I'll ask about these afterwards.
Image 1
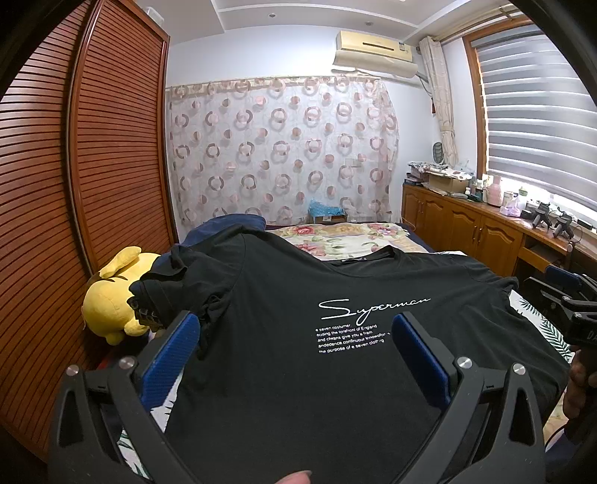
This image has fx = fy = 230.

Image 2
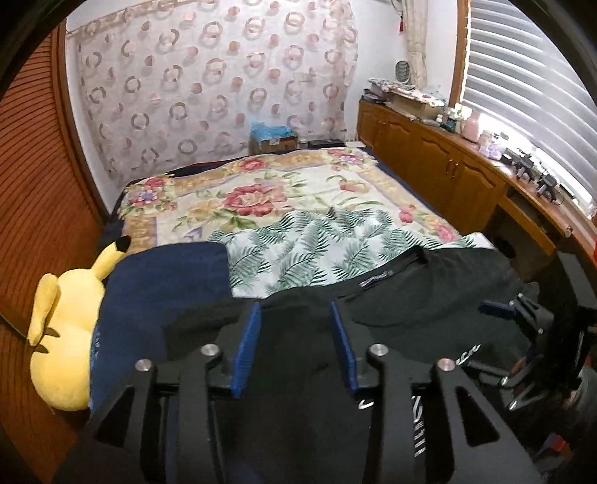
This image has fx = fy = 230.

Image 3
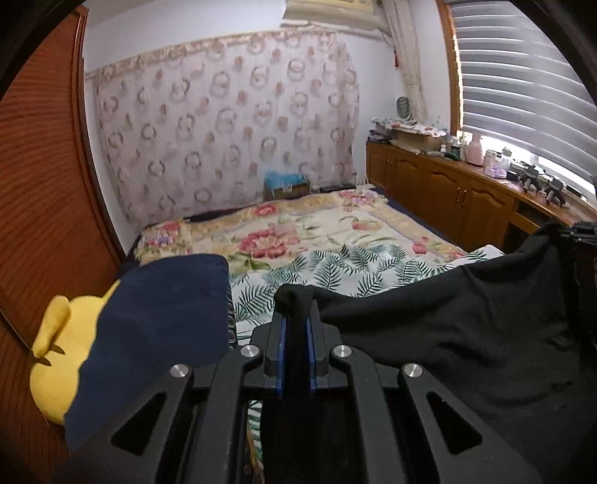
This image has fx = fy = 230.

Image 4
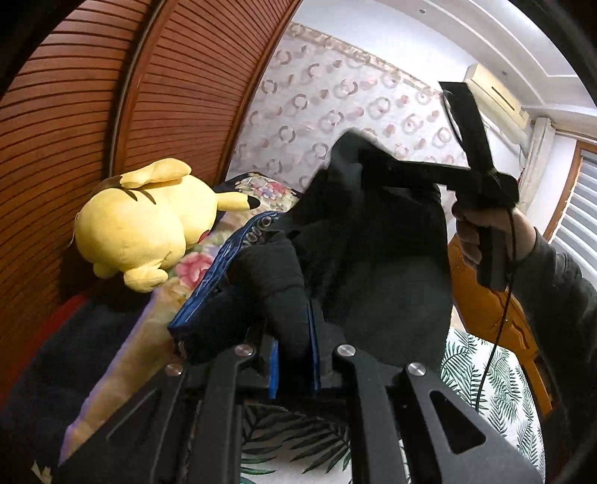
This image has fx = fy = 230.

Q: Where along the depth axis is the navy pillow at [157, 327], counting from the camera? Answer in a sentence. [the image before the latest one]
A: Judging by eye, the navy pillow at [157, 327] is 0.16 m from the camera.
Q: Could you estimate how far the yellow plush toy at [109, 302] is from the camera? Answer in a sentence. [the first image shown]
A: The z-distance from the camera to the yellow plush toy at [109, 302] is 0.42 m.
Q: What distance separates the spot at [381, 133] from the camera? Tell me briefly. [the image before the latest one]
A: The depth at the spot at [381, 133] is 1.76 m.
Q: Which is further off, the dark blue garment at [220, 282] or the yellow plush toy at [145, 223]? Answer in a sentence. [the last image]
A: Seen from the camera, of the dark blue garment at [220, 282] and the yellow plush toy at [145, 223] the further one is the yellow plush toy.
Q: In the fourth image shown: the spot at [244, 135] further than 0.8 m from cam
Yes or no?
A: yes
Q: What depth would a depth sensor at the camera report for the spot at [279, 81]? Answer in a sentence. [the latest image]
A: Seen from the camera, the spot at [279, 81] lies at a depth of 1.53 m.
